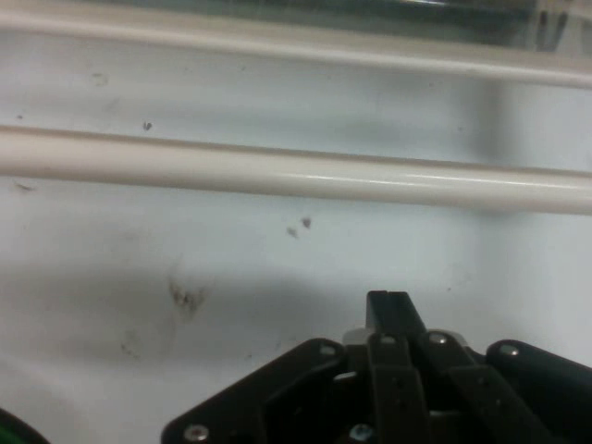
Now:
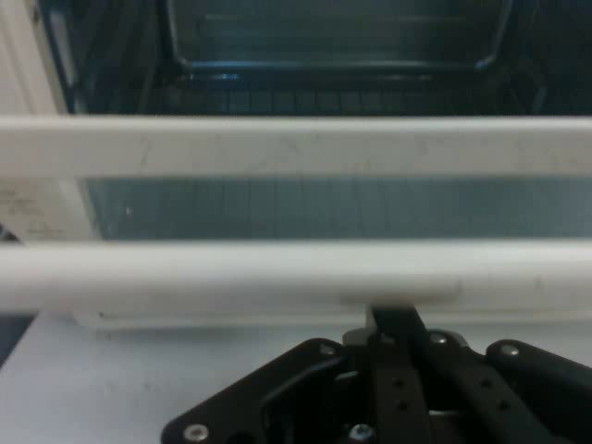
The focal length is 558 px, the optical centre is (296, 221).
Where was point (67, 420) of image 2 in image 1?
out of view
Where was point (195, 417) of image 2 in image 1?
on the gripper
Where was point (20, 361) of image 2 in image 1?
out of view
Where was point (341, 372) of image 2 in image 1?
moved
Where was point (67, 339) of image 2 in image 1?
out of view
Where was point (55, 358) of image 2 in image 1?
out of view
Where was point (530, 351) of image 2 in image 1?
on the gripper
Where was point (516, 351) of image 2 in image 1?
on the gripper
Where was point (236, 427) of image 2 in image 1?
on the gripper
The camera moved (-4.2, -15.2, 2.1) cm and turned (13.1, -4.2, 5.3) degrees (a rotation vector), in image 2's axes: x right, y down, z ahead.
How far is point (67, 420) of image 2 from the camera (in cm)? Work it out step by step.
In image 1: out of view, so can't triangulate
Estimated depth ≈ 39.0 cm
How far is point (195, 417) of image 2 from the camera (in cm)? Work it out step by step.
In image 1: it moves with the camera, so can't triangulate
Estimated depth ≈ 10.4 cm
